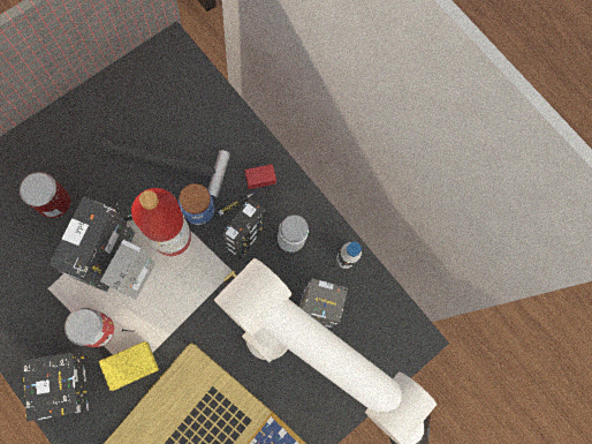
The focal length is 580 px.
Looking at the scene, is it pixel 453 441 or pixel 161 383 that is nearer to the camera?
pixel 161 383

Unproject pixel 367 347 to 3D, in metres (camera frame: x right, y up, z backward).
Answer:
(0.160, -0.280, -1.296)

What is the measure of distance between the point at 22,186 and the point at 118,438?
1.834ft

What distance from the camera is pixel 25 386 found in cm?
114.6

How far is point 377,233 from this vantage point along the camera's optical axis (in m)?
1.735

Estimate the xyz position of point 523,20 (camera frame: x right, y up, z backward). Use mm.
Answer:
(961, 851, -2474)

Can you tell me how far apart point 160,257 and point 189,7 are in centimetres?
142.8

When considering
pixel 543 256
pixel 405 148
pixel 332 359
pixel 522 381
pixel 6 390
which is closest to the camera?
pixel 332 359

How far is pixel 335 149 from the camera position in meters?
1.572

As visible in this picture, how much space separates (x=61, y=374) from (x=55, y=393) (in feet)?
0.125

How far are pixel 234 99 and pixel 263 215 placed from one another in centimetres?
36.6

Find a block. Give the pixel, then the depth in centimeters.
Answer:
(260, 177), 134.1 centimeters

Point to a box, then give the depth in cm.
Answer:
(54,385), 115.0 cm

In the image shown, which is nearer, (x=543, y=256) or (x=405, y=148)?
(x=543, y=256)

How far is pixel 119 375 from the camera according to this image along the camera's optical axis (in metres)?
1.205

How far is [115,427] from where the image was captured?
1.218 metres

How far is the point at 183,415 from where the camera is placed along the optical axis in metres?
1.222

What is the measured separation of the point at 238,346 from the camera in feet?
4.187

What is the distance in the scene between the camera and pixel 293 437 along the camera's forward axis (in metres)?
1.135

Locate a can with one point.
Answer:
(45, 195)
